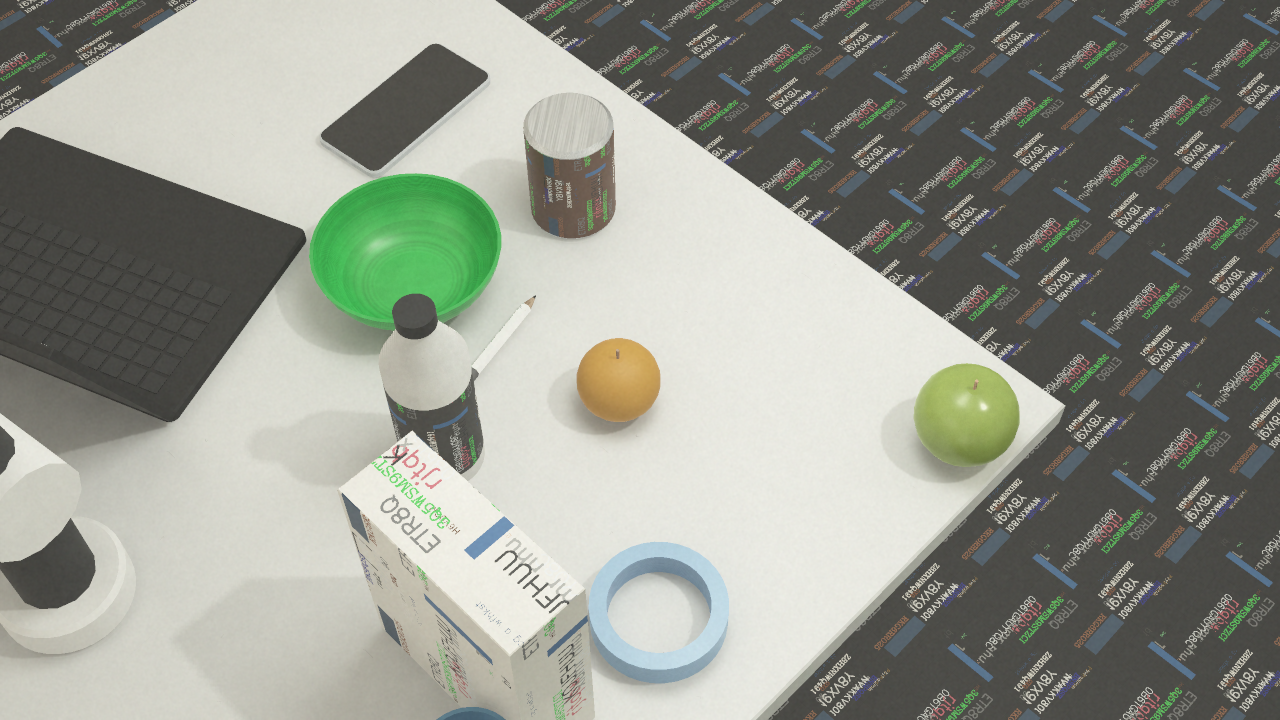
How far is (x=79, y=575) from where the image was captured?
111.4 cm

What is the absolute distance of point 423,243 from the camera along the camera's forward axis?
1348 millimetres

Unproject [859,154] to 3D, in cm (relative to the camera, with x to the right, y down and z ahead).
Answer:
(34.7, -32.5, 248.7)

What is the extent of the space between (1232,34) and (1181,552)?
1.013 m

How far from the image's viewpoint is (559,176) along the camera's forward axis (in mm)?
1286

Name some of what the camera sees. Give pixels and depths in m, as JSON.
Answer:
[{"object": "laptop", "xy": [125, 273], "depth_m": 1.323}]

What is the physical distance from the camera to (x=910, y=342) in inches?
50.88

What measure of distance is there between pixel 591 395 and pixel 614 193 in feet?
0.717

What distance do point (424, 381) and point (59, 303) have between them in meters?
0.392

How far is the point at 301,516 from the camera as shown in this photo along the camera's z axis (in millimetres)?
1203

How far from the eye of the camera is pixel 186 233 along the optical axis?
1347 millimetres

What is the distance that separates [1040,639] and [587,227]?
3.248 ft

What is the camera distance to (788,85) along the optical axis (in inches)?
101.36

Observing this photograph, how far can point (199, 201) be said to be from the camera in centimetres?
136.8

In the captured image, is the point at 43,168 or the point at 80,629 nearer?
the point at 80,629

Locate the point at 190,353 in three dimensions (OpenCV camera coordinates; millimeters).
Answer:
(-365, -5, 1276)

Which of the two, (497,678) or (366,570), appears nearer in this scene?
(497,678)

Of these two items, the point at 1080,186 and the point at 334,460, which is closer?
the point at 334,460
